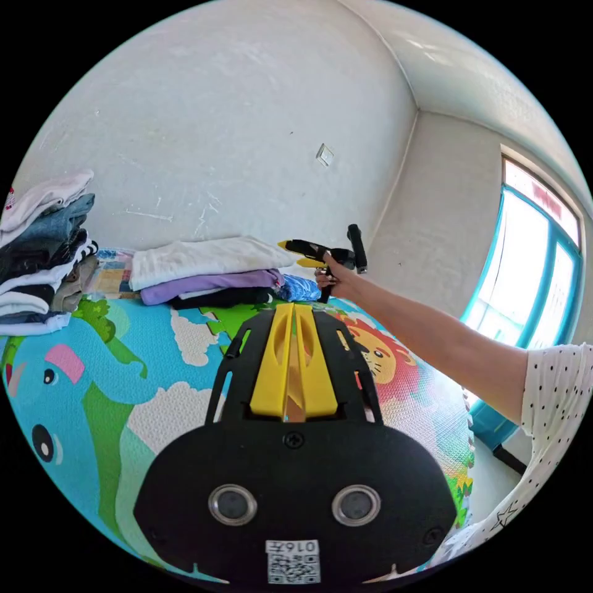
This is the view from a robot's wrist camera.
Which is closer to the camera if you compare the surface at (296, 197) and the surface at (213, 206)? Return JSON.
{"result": "surface at (213, 206)"}
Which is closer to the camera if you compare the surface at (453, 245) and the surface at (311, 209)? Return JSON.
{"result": "surface at (311, 209)"}
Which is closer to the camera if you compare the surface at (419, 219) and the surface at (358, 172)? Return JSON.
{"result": "surface at (358, 172)"}
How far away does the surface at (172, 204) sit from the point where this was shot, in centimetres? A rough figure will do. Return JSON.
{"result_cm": 53}
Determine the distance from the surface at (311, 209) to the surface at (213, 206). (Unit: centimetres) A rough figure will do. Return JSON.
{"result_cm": 65}
